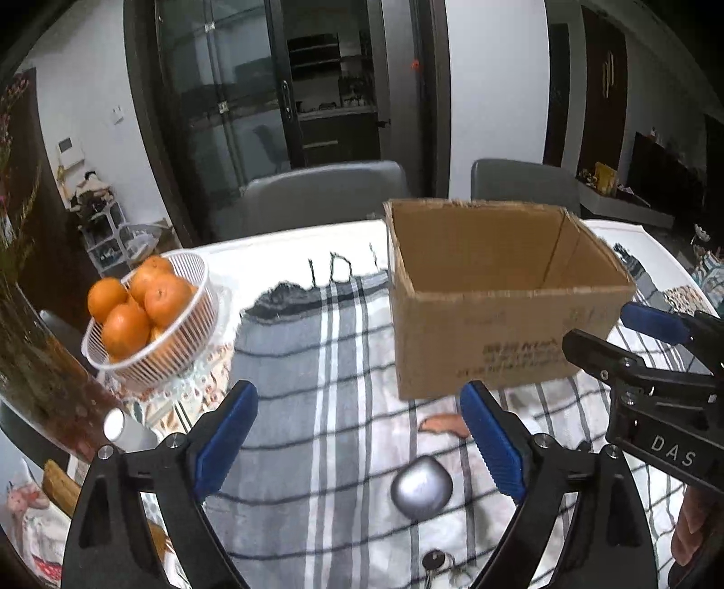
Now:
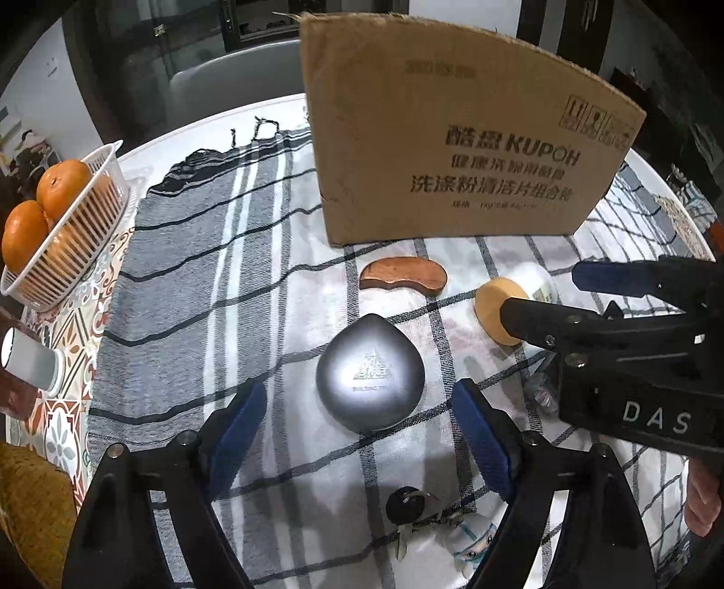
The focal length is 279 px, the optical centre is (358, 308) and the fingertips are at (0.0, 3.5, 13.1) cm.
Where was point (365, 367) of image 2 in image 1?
[418, 484]
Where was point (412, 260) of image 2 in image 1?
[453, 417]
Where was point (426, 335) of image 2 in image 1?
[457, 463]
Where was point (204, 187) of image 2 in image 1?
[295, 325]
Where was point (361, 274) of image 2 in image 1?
[419, 424]
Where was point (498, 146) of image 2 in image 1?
[516, 349]
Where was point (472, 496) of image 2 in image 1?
[474, 557]
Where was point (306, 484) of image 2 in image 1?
[377, 546]
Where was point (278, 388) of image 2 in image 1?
[364, 492]
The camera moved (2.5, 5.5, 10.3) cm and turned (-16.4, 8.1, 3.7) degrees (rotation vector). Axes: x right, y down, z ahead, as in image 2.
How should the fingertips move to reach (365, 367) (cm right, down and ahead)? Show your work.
In image 1: (418, 484)
Lens distortion: too large to triangulate
Estimated depth ≈ 12.9 cm
Right of the camera = (x - centre x) × depth / focal length = (365 - 358) × 12.9 / 279 = 0.3 cm
Down from the camera = (y - centre y) × depth / focal length = (367 - 308) × 12.9 / 279 = 2.7 cm
Offset = (right, down, depth) - fingertips = (0.3, 2.7, 12.9) - (0.0, 3.5, 13.1) = (0.3, -0.8, -0.2) cm
Between the fingers? yes
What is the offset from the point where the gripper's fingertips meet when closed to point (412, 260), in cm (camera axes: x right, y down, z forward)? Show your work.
In image 1: (453, 417)
Lens distortion: too large to triangulate
Estimated depth ≈ 17.3 cm
Right of the camera = (x - centre x) × depth / focal length = (412 - 358) × 17.3 / 279 = 3.3 cm
Down from the camera = (y - centre y) × depth / focal length = (260 - 308) × 17.3 / 279 = -3.0 cm
Offset = (right, down, depth) - fingertips = (3.3, -3.0, 17.3) - (0.0, 3.5, 13.1) = (3.3, -6.5, 4.2) cm
Between the fingers? no
